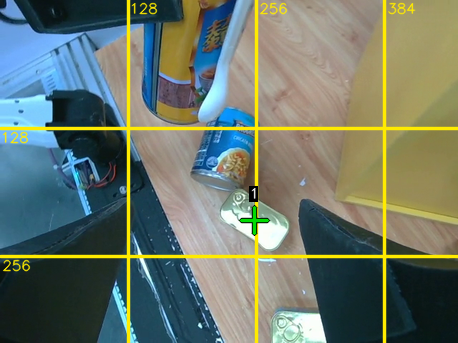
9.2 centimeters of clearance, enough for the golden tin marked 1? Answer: yes
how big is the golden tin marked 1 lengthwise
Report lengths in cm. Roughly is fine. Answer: approximately 10 centimeters
